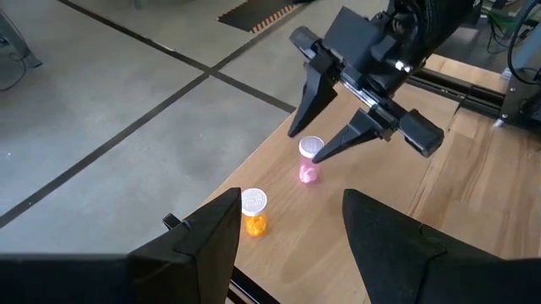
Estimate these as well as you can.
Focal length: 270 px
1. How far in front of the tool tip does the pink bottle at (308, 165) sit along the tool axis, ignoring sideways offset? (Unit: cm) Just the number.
18.6
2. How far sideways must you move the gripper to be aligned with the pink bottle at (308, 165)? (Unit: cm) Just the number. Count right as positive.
+3.0
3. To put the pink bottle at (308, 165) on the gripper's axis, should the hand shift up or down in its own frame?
down
